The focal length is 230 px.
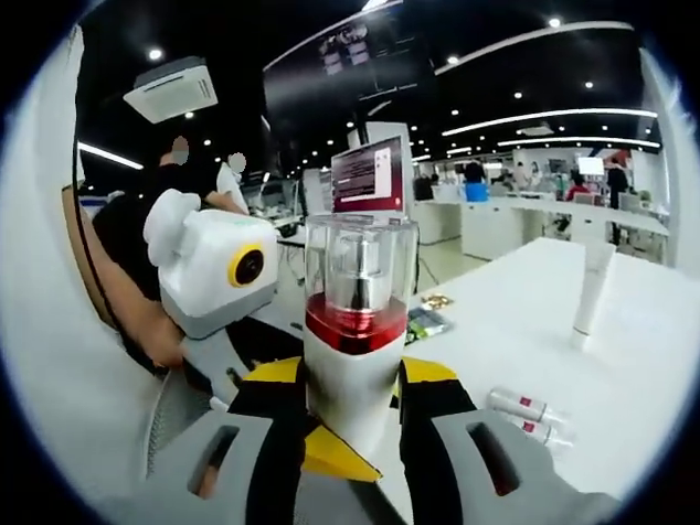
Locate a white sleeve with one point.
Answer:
(40,329)

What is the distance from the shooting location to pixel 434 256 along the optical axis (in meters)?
3.14

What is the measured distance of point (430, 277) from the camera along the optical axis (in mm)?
2481

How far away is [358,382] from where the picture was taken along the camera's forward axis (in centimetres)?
8.9

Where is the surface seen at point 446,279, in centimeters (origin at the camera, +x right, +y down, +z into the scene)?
(102.9, 18.5, 233.9)

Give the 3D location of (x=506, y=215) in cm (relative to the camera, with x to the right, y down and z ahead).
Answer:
(181.2, -53.7, 223.2)

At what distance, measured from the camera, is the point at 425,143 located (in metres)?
4.90

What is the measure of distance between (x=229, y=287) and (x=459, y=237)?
14.027ft

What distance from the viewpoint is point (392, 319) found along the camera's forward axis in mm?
89

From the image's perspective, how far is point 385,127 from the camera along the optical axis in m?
4.34

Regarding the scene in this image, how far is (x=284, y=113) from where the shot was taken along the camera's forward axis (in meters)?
0.69

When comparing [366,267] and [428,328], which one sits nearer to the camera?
[366,267]

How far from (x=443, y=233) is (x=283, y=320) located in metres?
4.00

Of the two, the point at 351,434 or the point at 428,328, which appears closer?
the point at 351,434

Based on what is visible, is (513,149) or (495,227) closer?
(495,227)

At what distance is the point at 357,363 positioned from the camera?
0.09 m

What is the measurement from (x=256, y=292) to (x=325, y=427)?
90 mm

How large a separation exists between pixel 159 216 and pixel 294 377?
0.358ft
